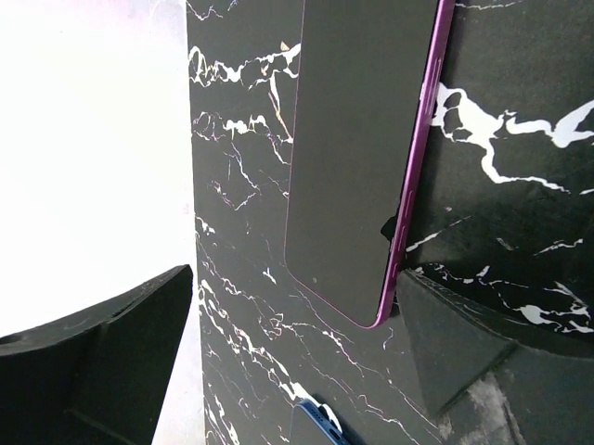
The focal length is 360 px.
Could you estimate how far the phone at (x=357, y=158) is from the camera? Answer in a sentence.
It's about 0.154 m away.

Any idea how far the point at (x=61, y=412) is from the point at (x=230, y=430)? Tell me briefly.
Approximately 0.358 m.

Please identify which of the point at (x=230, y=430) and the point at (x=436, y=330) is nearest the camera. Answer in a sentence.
The point at (x=436, y=330) is the nearer one.

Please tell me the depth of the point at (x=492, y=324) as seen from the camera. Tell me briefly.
Roughly 0.086 m from the viewpoint.

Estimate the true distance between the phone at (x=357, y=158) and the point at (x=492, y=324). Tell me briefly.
About 0.089 m.

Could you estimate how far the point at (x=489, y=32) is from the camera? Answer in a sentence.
The depth is 0.108 m.

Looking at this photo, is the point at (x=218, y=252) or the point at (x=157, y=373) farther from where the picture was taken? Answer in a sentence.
The point at (x=218, y=252) is the farther one.

